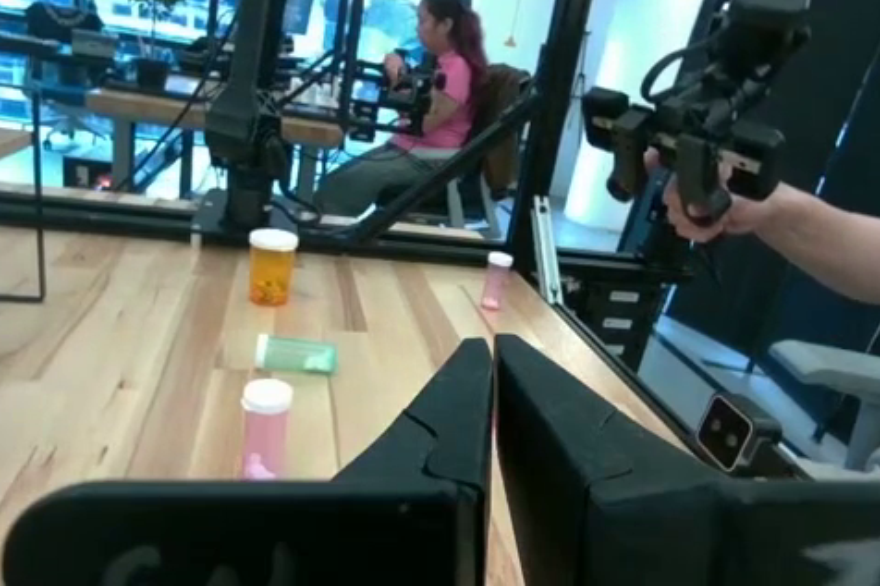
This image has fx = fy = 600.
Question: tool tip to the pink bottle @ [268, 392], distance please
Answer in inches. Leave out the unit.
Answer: 10.0

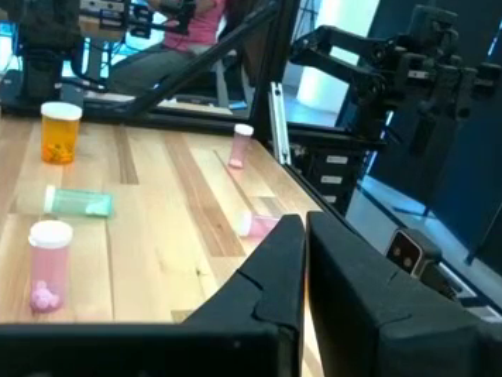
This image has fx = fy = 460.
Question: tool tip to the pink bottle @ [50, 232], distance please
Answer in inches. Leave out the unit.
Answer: 10.3

